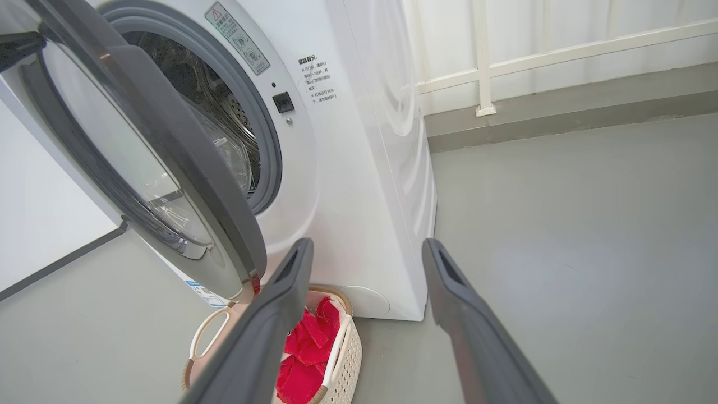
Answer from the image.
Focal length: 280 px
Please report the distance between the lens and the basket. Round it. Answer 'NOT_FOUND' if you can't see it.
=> 0.47 m.
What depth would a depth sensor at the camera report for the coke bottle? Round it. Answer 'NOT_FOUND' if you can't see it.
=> NOT_FOUND
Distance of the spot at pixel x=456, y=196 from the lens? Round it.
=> 0.93 m.
